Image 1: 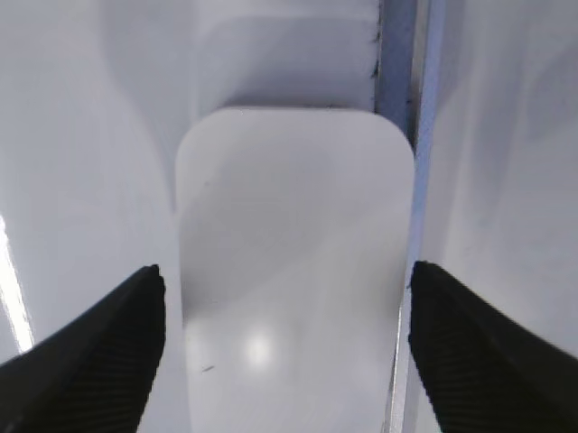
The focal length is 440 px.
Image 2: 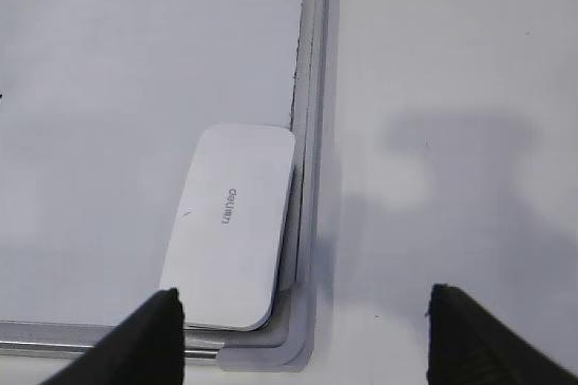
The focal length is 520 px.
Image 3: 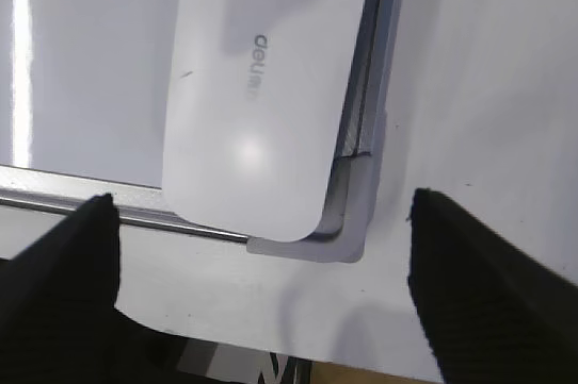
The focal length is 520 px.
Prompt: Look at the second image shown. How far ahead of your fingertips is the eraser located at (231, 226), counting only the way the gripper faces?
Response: Around 15.9 cm.

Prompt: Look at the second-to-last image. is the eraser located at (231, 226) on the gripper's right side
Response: No.

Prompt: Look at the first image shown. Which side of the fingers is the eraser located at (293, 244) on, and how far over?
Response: Right by 0.2 cm.

